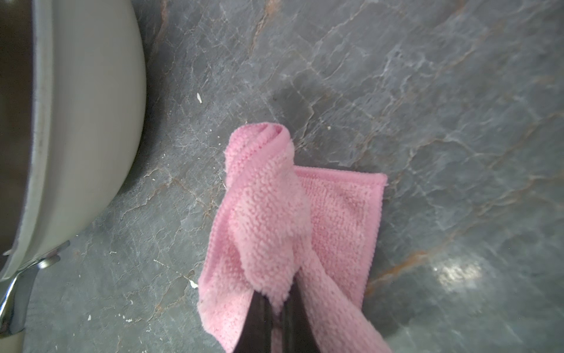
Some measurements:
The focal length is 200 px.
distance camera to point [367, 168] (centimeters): 11
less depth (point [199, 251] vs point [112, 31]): point [112, 31]
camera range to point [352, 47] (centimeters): 11
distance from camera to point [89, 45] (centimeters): 11
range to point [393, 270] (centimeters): 11
